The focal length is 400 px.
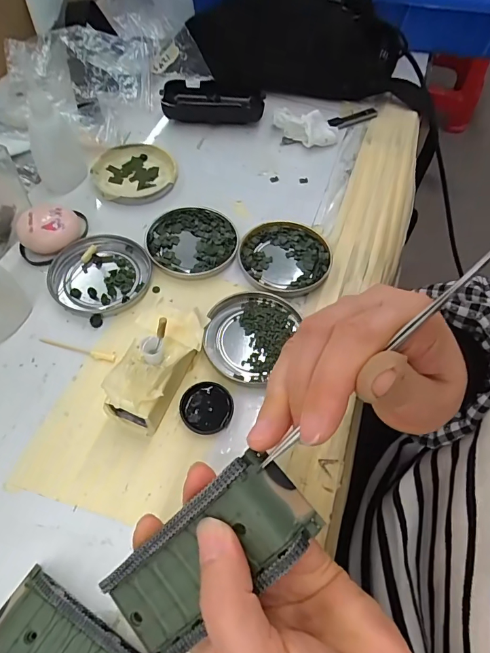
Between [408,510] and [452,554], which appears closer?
[452,554]

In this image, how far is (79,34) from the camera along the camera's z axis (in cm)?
45.7

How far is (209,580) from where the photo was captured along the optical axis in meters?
0.15

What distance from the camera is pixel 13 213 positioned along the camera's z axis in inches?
13.24

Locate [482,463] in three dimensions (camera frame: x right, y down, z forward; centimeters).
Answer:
(12.4, 7.2, 21.1)

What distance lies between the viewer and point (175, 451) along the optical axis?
26.5cm

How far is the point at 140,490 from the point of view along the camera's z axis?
25.2 centimetres

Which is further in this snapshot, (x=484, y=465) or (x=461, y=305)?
(x=461, y=305)

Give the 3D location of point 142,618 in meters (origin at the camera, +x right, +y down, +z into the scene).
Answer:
(-0.045, 0.127, 0.176)

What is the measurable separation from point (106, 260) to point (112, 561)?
226 mm

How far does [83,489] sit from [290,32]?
1.825 feet

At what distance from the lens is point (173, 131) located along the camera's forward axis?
43.9 cm

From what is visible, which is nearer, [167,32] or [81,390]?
[81,390]

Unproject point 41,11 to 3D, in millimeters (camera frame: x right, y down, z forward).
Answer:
(-244, -377, 484)

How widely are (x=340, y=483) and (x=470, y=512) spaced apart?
0.08 meters

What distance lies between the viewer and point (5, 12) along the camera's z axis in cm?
45.8

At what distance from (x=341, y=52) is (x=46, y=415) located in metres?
0.53

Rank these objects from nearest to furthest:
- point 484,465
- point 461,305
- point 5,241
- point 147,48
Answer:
point 484,465, point 461,305, point 5,241, point 147,48

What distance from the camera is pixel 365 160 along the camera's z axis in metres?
0.43

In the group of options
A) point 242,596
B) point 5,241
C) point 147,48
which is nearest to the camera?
point 242,596

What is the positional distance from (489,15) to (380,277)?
1.530 ft

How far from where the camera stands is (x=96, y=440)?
26.7 centimetres

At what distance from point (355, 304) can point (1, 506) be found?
0.24 metres
